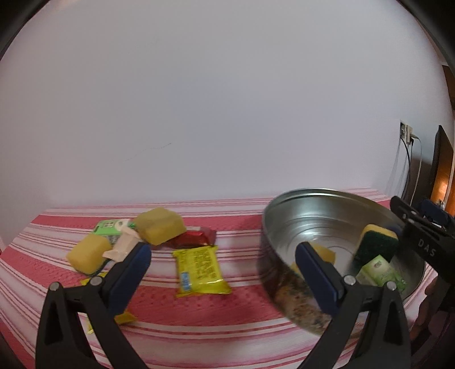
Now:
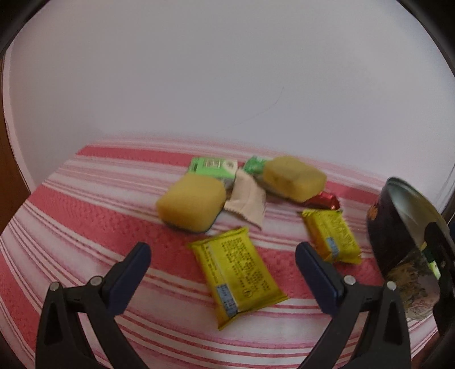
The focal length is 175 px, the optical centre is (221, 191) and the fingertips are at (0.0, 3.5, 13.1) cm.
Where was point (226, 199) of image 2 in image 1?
[108, 250]
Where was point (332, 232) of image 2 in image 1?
[191, 266]
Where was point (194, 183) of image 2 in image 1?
[89, 241]
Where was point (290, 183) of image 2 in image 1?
[145, 231]
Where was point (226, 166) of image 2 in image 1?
[117, 225]
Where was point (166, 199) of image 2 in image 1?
[72, 253]
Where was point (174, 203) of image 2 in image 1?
[75, 255]
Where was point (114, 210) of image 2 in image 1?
[51, 264]
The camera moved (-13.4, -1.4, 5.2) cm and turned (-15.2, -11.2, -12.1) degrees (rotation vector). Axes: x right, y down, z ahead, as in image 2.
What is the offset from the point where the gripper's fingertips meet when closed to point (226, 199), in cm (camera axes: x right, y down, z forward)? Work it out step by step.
Same point in image 1: (108, 250)
Lens distortion: too large to triangulate
Depth by eye ≈ 21.5 cm
Right of the camera = (x − centre x) × depth ÷ focal length = (226 − 221) × 21.5 ÷ 175 = 0.6 cm
Down from the camera = (y − centre y) × depth ÷ focal length = (199 − 191) × 21.5 ÷ 175 = 1.0 cm
From the fingertips = (right, down, depth) − fingertips = (0.6, 1.0, 21.5) − (0.0, 3.5, 13.1) = (0.6, -2.5, 8.4) cm
If I closed now, would that point be between the fingertips? no
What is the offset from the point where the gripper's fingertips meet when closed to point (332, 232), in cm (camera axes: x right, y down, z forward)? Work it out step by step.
Same point in image 1: (191, 266)
Lens distortion: too large to triangulate
Depth by eye ≈ 16.5 cm
Right of the camera ≈ 12.4 cm
Down from the camera ≈ 4.6 cm
From the fingertips = (right, down, depth) − fingertips = (12.4, 4.6, 16.5) − (0.0, 3.5, 13.1) = (12.4, 1.1, 3.4) cm
If I closed now, would that point be between the fingertips? no
